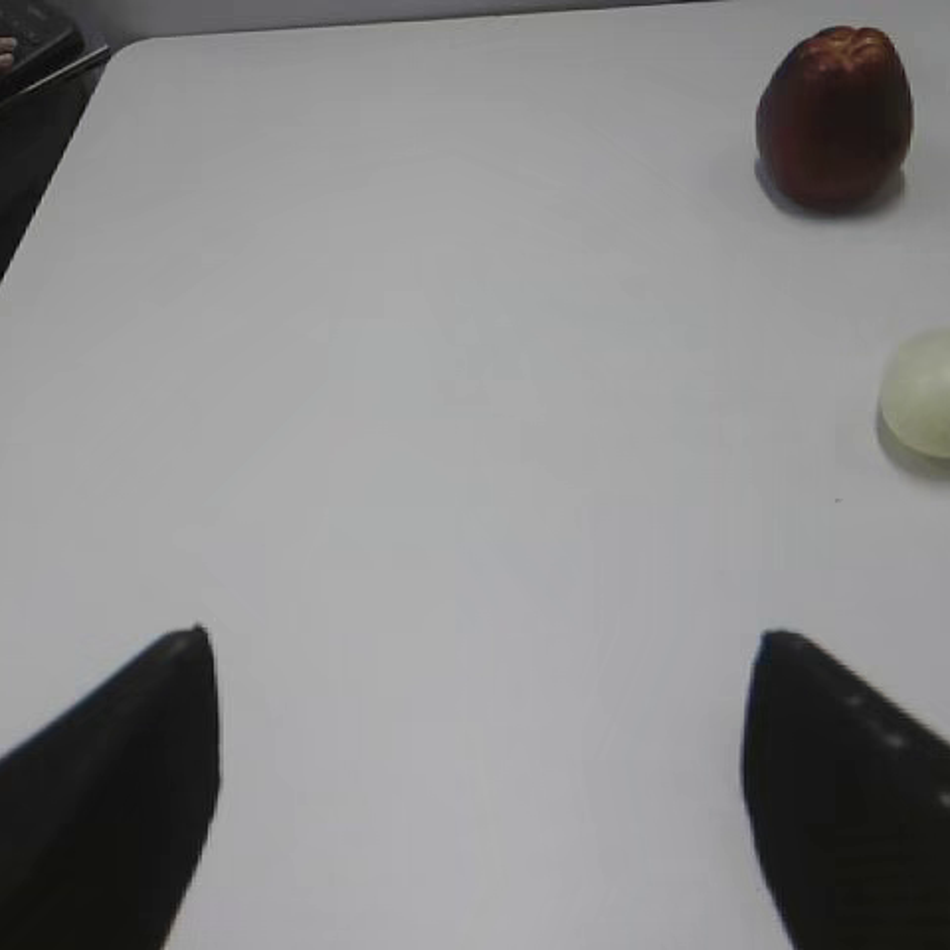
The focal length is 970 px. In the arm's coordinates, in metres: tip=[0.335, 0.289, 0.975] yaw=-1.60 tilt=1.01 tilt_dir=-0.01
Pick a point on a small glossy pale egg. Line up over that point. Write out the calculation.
Small glossy pale egg: pixel (949, 392)
Going straight down, the gripper lands: below the picture
Offset right in the picture ≈ 0.185 m
Offset up in the picture ≈ 0.209 m
Picture right, in the arm's axes = (cos(yaw), sin(yaw)) = (cos(-1.60), sin(-1.60)) = (-0.029, -1.000)
Picture up, in the arm's axes = (-sin(yaw), cos(yaw)) = (1.000, -0.029)
Move = offset right × picture right + offset up × picture up = 0.185 × (-0.029, -1.000) + 0.209 × (1.000, -0.029) = (0.204, -0.191) m
New position = tip + move = (0.335, 0.289) + (0.204, -0.191) = (0.539, 0.098) m
Length of the move = √(0.204² + (-0.191)²) = 0.279 m
Already lined up (within 0.02 m)? 0.279 ≥ 0.02, so no
